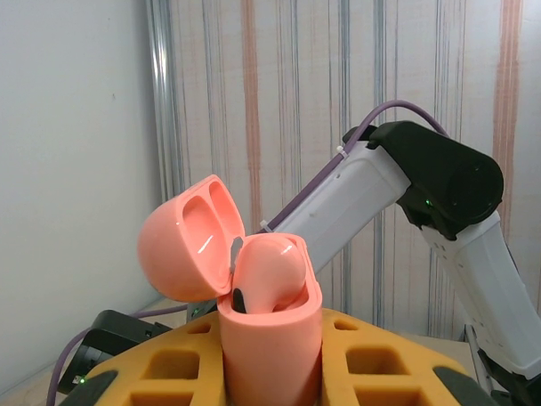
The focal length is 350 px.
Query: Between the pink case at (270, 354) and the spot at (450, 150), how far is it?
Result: approx 28.7 centimeters
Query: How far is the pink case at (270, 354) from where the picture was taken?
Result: Somewhere near 6.4 centimeters.
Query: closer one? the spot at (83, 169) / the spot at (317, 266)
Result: The spot at (317, 266), by the look of it.
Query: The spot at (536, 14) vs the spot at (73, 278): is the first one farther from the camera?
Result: No
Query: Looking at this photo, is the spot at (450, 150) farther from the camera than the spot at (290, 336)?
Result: Yes
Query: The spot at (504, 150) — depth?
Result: Close to 66.2 centimeters.
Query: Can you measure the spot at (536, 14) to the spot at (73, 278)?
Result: Close to 105.4 centimeters.
